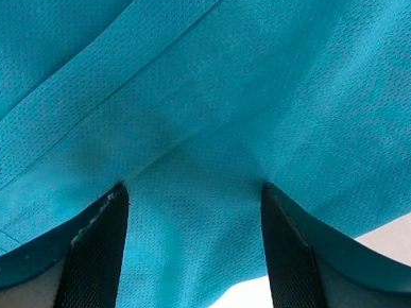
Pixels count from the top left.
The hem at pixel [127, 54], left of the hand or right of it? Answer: Left
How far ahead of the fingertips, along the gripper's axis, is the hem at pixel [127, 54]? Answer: Approx. 0.016 m
